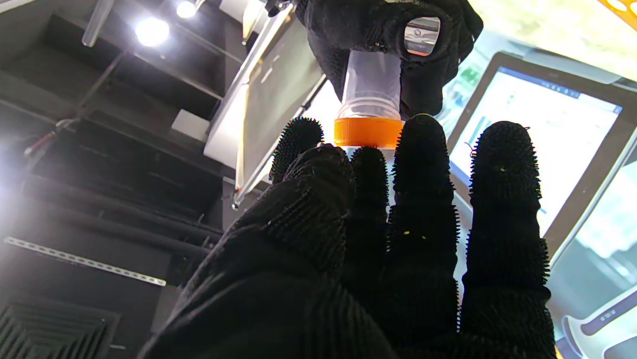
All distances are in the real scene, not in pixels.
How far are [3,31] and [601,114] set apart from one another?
189.51 inches

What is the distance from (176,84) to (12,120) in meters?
1.735

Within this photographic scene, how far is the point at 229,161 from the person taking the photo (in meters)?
3.986

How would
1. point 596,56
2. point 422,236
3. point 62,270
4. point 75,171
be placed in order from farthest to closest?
point 75,171 > point 62,270 > point 596,56 > point 422,236

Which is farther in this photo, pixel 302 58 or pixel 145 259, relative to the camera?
pixel 145 259

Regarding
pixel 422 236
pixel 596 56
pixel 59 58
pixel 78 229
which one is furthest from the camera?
pixel 59 58

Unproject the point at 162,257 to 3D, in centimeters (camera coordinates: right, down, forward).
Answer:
(-120.8, 60.5, 257.9)

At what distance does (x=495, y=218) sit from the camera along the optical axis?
107 mm

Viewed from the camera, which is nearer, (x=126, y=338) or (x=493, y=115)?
(x=493, y=115)

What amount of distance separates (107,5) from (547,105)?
1359 mm

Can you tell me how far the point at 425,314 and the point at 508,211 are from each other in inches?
1.76

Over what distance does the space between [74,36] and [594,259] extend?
5355 millimetres

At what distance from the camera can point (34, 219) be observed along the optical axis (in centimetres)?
234.6

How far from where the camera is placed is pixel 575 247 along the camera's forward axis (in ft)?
1.809

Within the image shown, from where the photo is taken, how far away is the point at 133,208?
2776mm

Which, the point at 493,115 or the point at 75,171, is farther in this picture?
the point at 75,171

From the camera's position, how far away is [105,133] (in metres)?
3.392

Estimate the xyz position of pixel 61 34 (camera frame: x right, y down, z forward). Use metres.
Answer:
(-3.149, -1.776, 4.094)

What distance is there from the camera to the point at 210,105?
4.403m

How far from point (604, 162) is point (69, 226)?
300.8 cm

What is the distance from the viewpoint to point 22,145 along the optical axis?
2840 mm

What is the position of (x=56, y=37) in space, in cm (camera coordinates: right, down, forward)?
(-321.4, -174.0, 409.7)

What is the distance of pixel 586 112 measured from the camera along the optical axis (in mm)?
627
